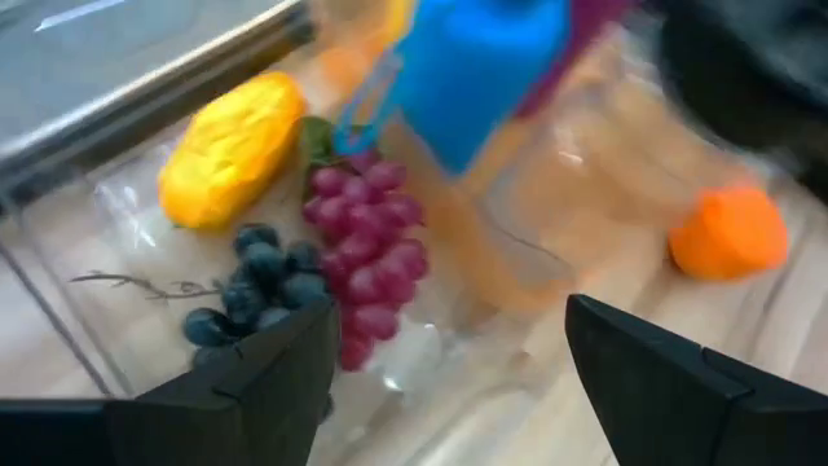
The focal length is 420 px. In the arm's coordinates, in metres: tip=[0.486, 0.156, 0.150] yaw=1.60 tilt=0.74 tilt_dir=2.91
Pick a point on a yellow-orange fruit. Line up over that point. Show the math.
Yellow-orange fruit: pixel (234, 145)
Spot straight below the gripper: (376, 359)
Gap right in the picture ≈ -0.088 m
Gap up in the picture ≈ 0.108 m
Picture right, in the arm's axes = (cos(yaw), sin(yaw)) = (cos(1.60), sin(1.60)) = (-0.029, 1.000)
Picture up, in the arm's axes = (-sin(yaw), cos(yaw)) = (-1.000, -0.029)
Move = gap right × picture right + gap up × picture up = -0.088 × (-0.029, 1.000) + 0.108 × (-1.000, -0.029) = (-0.105, -0.091) m
Goal = tip + move = (0.486, 0.156) + (-0.105, -0.091) = (0.381, 0.065) m
Length of the move = √((-0.105)² + (-0.091)²) = 0.139 m
Lined up already (within 0.02 m)? 0.139 ≥ 0.02, so no
